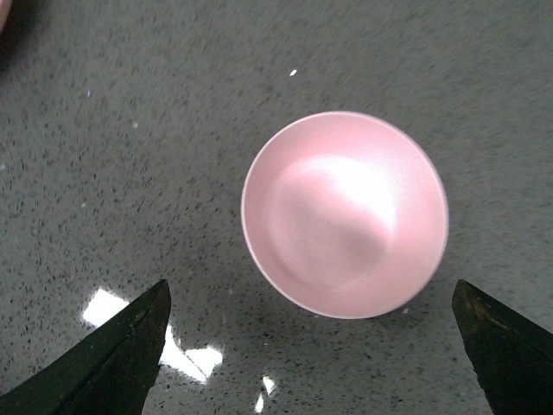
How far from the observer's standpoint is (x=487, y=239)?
244 millimetres

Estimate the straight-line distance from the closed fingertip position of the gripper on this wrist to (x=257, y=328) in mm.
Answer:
130

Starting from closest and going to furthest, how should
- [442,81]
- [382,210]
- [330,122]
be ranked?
[330,122] < [382,210] < [442,81]

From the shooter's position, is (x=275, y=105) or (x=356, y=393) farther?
(x=275, y=105)

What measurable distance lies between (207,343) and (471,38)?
31.0cm

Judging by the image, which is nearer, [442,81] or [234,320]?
[234,320]

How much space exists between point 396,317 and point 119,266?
182 mm

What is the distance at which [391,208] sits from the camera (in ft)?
0.760

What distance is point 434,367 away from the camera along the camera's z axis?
0.222 m

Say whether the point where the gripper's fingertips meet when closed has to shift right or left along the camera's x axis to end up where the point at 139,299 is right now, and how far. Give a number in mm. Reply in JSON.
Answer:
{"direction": "left", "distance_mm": 43}

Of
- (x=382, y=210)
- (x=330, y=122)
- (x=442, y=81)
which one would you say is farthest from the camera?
(x=442, y=81)

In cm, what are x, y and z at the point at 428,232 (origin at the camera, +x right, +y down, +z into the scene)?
(9.1, 1.2, 20.6)

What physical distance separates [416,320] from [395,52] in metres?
0.203

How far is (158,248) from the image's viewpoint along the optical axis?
221 mm

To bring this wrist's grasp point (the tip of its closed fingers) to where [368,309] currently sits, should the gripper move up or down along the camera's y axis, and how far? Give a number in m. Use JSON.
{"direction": "down", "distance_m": 0.032}

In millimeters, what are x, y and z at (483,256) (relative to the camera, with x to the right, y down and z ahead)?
(146, 32, 241)

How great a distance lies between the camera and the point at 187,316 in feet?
0.706

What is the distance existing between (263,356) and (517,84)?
286mm

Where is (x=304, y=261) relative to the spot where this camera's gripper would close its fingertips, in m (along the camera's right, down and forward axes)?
(0.011, 0.011, 0.129)

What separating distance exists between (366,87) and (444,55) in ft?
0.243

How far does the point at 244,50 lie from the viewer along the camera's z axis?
0.842 feet

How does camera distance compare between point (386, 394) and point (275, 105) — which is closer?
point (386, 394)

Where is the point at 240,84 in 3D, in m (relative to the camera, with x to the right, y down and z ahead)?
(-0.026, -0.093, 0.251)

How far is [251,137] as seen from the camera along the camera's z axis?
0.798 ft

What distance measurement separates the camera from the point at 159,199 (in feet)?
0.745

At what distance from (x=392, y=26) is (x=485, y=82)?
0.086 metres

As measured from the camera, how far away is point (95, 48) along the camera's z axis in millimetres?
243
